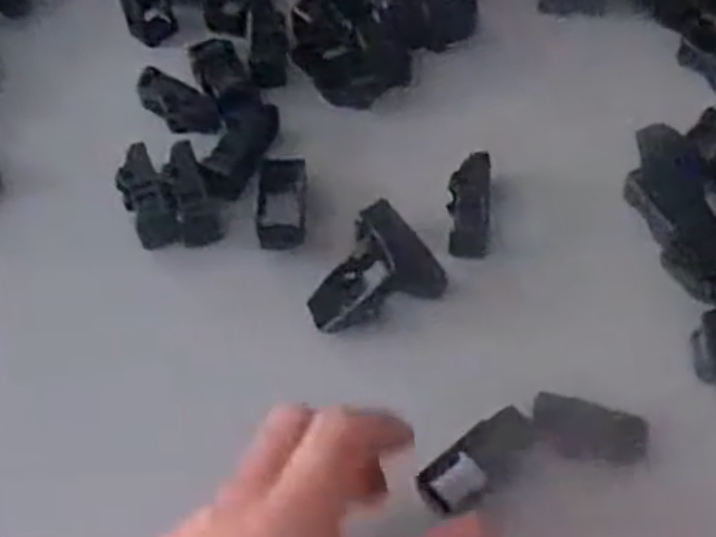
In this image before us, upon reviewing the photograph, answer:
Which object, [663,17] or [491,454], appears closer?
[491,454]

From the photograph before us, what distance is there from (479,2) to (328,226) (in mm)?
159

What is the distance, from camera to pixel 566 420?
38.8cm

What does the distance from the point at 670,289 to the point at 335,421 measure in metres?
0.178

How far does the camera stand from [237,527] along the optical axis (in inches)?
11.85

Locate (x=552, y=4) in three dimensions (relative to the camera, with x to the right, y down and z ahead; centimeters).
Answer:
(10.4, -14.1, 51.8)

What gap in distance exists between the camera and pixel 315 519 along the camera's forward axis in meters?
0.302

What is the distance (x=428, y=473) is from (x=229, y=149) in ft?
0.604

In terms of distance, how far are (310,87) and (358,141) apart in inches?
1.53

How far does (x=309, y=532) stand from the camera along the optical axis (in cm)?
30.0

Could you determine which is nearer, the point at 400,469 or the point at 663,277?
the point at 400,469

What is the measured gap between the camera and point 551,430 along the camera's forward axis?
386 mm

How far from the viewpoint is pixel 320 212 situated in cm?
45.9

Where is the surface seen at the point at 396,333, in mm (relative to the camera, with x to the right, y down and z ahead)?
(18, 29, 434)

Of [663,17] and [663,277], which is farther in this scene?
[663,17]

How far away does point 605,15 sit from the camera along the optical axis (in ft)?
1.688

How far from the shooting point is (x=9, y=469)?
54.9 cm

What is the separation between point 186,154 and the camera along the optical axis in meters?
0.464

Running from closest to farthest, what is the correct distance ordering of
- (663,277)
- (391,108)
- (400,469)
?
(400,469) → (663,277) → (391,108)

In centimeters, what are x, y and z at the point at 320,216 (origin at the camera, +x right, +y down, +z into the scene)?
(-1.7, -2.5, 45.8)

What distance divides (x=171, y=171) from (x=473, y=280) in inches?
5.87

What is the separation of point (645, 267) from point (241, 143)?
0.197 meters

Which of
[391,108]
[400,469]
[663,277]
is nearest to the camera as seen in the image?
[400,469]
